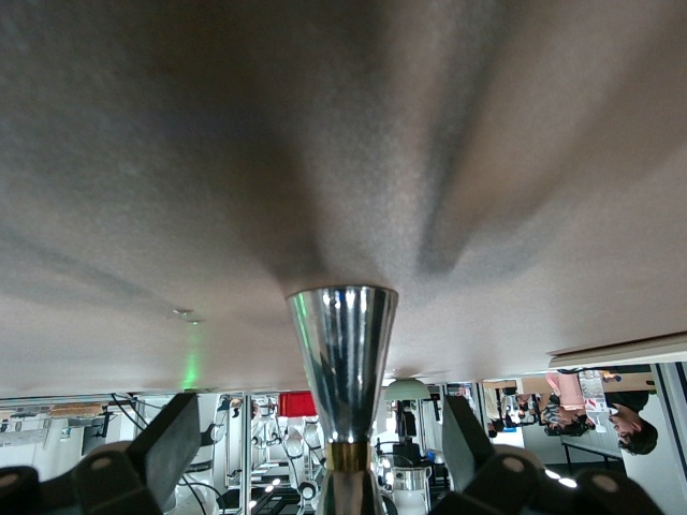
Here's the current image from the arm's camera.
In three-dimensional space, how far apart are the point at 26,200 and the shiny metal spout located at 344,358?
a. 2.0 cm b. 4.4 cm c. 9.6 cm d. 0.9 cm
c
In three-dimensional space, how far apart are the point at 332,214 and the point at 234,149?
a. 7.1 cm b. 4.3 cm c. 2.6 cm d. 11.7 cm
c
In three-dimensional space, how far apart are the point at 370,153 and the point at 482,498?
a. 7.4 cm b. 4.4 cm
a
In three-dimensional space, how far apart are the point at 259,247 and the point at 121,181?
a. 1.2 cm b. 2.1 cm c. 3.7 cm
c
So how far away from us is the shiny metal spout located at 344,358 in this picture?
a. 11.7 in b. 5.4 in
b
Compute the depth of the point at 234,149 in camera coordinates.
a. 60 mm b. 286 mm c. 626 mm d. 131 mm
a
